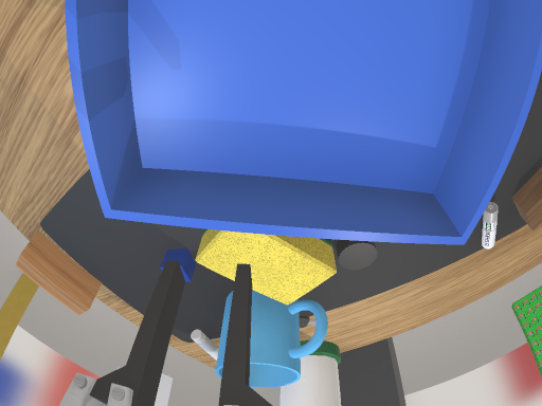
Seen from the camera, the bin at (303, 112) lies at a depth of 15.6 centimeters.
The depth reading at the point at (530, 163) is 16.5 centimeters.
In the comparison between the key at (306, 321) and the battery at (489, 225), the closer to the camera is the battery.
